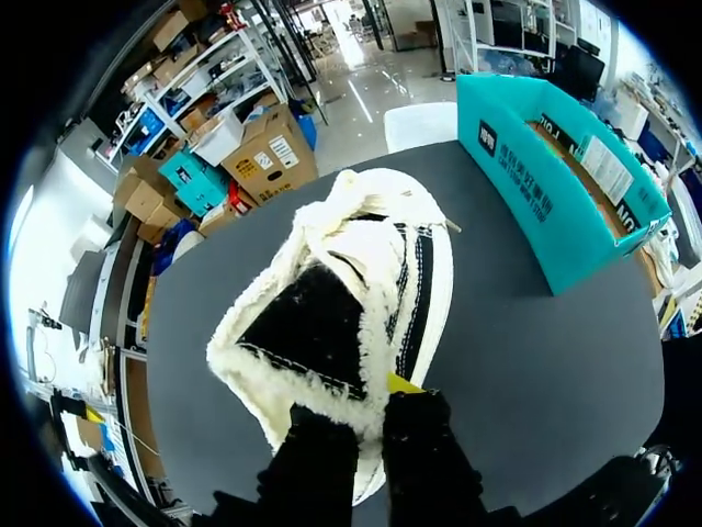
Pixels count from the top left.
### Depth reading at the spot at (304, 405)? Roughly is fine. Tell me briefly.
Maybe 0.07 m.

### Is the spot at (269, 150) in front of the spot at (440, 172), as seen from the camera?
no

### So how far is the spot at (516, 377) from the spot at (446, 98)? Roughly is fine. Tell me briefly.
Roughly 2.56 m in a straight line.

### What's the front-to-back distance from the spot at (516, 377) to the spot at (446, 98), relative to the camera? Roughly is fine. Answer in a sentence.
I'd say 1.50 m.

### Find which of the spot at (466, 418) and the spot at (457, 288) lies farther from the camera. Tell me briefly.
the spot at (457, 288)

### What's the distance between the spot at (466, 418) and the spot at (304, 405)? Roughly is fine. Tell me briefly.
About 0.24 m apart.

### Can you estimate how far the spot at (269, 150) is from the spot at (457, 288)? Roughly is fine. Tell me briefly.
Around 1.42 m.

